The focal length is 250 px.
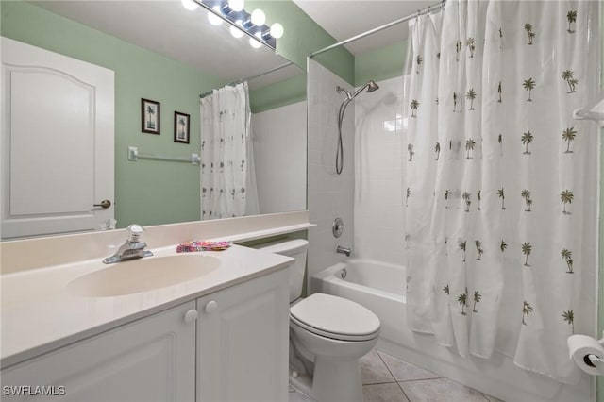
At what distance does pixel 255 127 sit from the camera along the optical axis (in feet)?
5.24

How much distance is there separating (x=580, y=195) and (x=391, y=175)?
1.25 m

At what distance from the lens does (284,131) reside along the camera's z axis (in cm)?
176

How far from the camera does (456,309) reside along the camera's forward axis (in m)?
1.38

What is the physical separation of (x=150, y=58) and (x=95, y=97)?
0.29 metres

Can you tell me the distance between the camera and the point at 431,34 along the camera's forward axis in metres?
1.51

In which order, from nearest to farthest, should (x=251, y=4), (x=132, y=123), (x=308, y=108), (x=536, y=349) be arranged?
(x=132, y=123) < (x=536, y=349) < (x=251, y=4) < (x=308, y=108)

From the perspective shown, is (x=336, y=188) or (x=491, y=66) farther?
(x=336, y=188)

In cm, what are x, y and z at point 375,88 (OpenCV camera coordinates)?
(59, -91, 206)

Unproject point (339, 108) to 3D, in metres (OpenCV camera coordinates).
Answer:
(0.33, -0.81, 2.23)

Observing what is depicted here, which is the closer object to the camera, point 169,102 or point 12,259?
point 12,259

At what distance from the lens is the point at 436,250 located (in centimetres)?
145

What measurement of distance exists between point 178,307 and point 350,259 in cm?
193

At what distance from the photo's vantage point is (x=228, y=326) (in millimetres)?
729

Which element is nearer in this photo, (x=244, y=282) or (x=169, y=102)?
(x=244, y=282)

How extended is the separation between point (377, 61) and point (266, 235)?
192 cm

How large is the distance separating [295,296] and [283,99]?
4.24 ft

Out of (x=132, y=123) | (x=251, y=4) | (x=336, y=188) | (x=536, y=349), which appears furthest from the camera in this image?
(x=336, y=188)

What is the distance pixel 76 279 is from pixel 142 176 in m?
0.47

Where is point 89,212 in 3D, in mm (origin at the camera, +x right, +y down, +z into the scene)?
(-778, 43, 932)

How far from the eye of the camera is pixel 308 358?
1490 millimetres

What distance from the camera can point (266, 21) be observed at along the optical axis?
1608 millimetres

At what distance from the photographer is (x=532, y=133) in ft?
4.11
